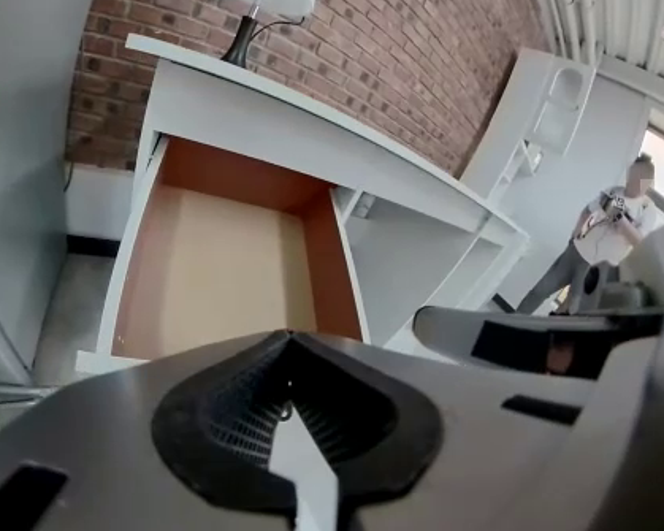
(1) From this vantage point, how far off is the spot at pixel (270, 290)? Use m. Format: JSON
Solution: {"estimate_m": 0.374}
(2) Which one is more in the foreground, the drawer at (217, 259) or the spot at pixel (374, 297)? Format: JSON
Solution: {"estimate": "drawer at (217, 259)"}
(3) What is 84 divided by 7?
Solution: 84 divided by 7 is 12.
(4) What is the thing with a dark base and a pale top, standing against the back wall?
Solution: It looks like a lamp, though its top is cut off by the edge of the photo.
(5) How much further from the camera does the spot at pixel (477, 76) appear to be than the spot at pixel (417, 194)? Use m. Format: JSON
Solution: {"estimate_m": 0.678}
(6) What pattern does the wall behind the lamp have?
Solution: It has a brick pattern, with rows of reddish-brown bricks and lighter lines between them.
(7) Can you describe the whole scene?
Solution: A white piece of furniture stands against a brick wall, with an empty compartment pulled open at the front. A person stands in the background on the right, near a bright window. Parts of the gripper fill the bottom of the view.
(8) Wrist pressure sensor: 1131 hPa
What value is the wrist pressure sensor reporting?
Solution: 1131 hPa
